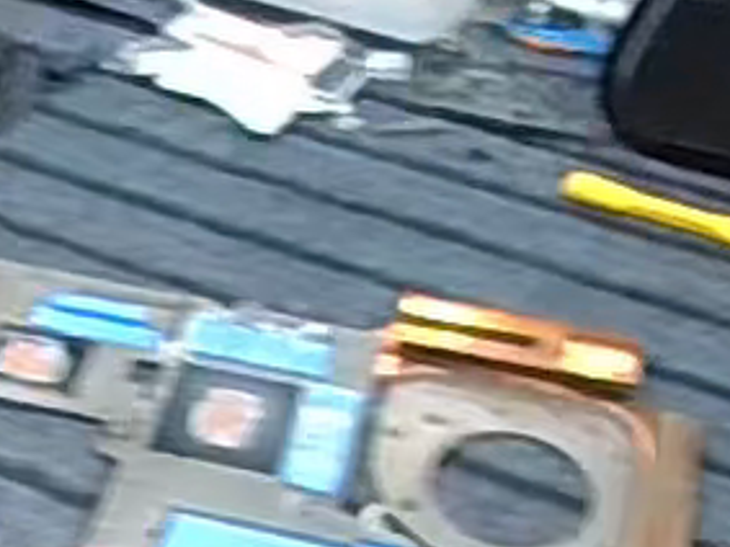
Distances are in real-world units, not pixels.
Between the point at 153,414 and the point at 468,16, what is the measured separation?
0.276 meters

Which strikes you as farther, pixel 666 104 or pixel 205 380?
pixel 666 104

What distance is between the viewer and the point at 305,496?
52.4 centimetres

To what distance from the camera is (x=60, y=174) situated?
646mm

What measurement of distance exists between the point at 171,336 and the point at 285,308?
44 millimetres

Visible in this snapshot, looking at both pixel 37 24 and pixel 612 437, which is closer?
pixel 612 437

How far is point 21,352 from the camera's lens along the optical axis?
562 millimetres

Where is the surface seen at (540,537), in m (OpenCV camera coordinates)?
(0.052, 0.079, 0.526)

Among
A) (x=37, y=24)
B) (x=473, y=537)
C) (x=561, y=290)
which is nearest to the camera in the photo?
(x=473, y=537)

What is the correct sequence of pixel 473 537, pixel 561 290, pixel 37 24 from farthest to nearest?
pixel 37 24
pixel 561 290
pixel 473 537

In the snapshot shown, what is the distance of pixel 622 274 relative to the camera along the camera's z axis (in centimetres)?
62.1

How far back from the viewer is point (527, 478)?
1.784ft

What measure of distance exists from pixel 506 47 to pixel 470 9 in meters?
0.026

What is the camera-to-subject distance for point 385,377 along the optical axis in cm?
56.7

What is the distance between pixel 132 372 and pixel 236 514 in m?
0.069

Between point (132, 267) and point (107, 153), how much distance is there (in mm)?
71

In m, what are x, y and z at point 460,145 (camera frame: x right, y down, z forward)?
(0.036, -0.049, 0.678)

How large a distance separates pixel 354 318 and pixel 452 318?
1.28 inches

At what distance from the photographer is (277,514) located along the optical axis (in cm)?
51.8

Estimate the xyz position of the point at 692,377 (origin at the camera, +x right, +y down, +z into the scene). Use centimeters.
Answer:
(10.6, 3.5, 58.7)

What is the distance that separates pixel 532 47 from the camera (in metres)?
0.737

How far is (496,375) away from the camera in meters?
0.574

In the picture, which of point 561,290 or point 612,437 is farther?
point 561,290
